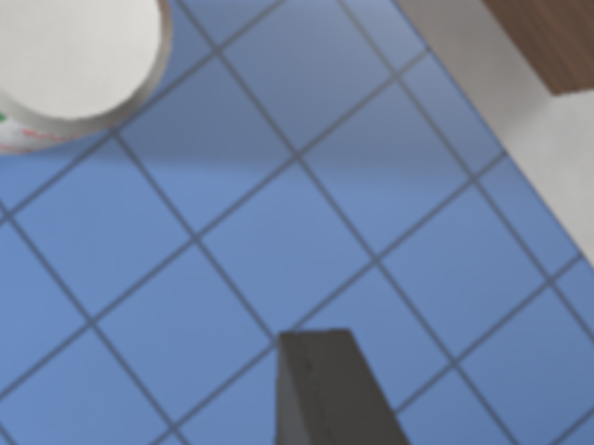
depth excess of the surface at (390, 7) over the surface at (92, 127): 16.3 centimeters
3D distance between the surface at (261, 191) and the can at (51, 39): 16.6 centimeters
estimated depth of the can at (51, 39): 35.1 centimeters
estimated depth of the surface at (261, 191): 50.7 centimeters
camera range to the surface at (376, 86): 51.9 centimeters
